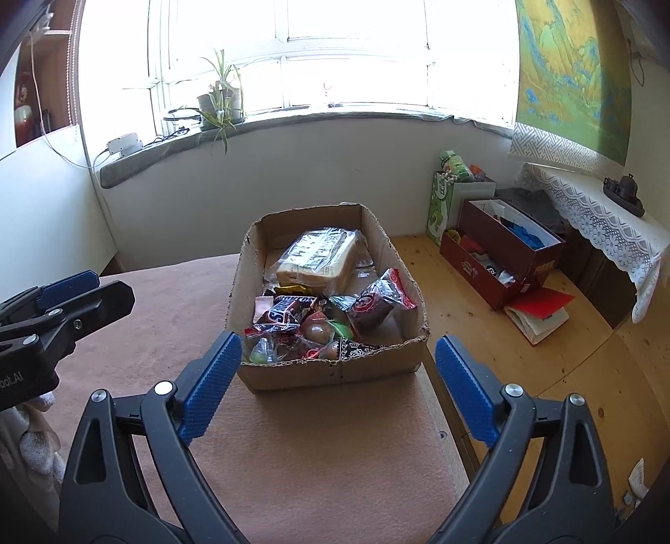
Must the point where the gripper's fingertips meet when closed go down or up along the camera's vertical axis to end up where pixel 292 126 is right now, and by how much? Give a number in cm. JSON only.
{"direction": "up", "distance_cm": 42.0}

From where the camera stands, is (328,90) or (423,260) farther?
(328,90)

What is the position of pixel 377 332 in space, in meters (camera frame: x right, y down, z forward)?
(0.042, 0.069, 0.257)

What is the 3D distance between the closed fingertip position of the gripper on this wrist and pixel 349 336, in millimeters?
119

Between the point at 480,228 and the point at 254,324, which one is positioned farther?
the point at 480,228

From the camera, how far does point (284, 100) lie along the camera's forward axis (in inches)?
46.77

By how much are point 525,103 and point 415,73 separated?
836 millimetres

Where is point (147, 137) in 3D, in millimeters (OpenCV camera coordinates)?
(-1062, -711, 1027)

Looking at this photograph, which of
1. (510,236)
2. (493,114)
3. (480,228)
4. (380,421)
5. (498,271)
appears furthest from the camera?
(493,114)

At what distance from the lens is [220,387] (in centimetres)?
8.3

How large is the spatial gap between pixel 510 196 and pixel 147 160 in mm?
1222

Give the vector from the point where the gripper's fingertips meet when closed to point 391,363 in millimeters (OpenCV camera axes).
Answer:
(44, 44, 67)

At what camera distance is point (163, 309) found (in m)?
0.308

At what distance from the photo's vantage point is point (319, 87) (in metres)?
1.163

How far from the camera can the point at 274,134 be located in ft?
2.105

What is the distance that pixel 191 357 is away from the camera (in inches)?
9.68

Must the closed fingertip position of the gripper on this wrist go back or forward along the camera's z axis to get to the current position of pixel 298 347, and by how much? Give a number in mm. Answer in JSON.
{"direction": "forward", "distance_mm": 90}

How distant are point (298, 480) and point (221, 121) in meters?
0.648

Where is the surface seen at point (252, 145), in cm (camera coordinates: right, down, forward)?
(-23.6, -33.5, 64.6)

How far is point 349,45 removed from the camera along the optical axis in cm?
104.9

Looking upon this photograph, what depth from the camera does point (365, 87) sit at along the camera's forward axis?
122.0 cm

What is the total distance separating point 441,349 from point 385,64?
5.274ft

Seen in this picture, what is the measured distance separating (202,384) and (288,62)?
1.526 meters

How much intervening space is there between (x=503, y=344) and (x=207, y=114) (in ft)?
2.864

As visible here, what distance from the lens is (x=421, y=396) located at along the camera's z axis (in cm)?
19.9

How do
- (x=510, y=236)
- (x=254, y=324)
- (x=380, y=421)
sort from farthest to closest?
(x=510, y=236) > (x=254, y=324) > (x=380, y=421)

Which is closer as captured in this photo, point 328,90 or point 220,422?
point 220,422
